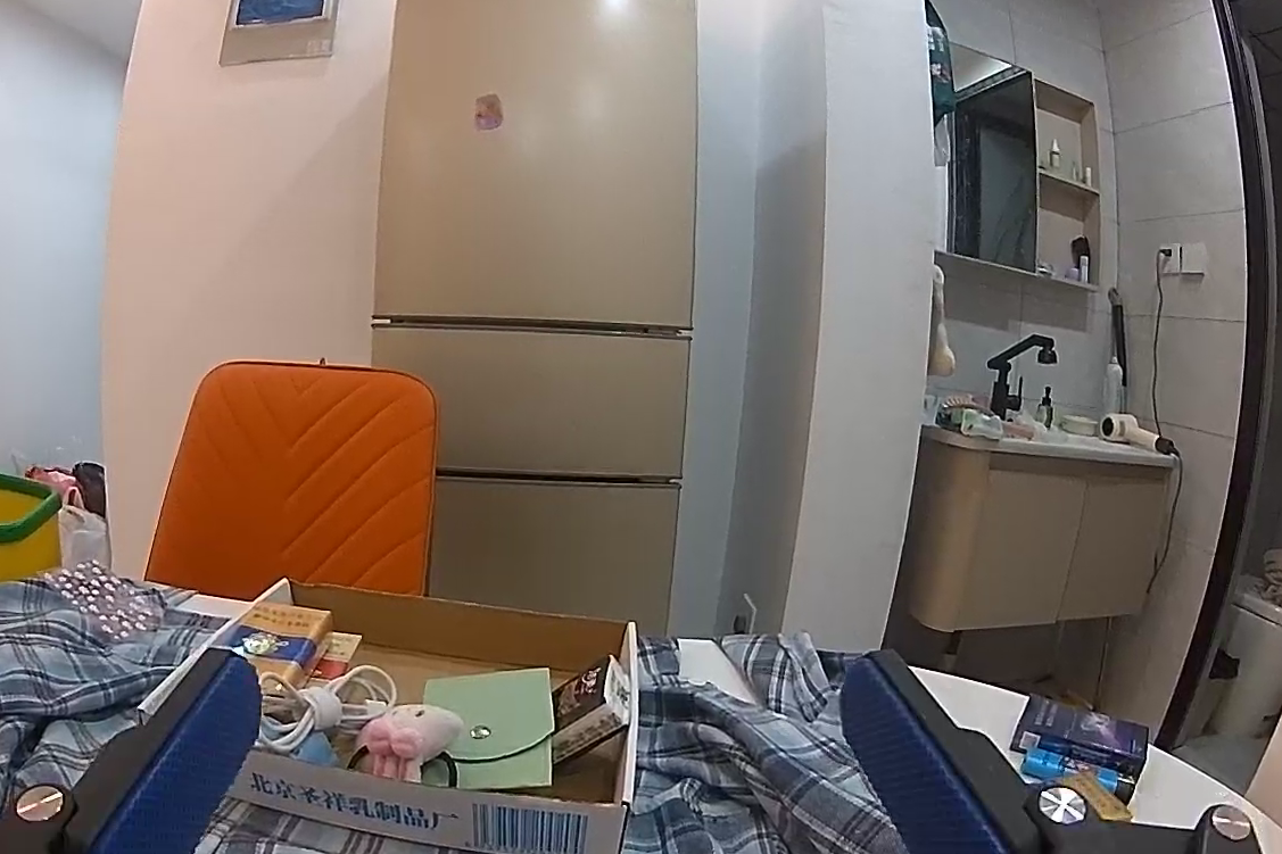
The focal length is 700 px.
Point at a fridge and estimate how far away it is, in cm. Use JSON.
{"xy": [537, 199], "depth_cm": 106.0}
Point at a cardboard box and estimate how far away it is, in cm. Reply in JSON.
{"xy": [423, 640], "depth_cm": 44.9}
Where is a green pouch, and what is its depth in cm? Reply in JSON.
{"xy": [505, 748], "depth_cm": 31.0}
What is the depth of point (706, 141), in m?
1.532
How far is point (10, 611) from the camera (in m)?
0.371
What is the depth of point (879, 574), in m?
1.248
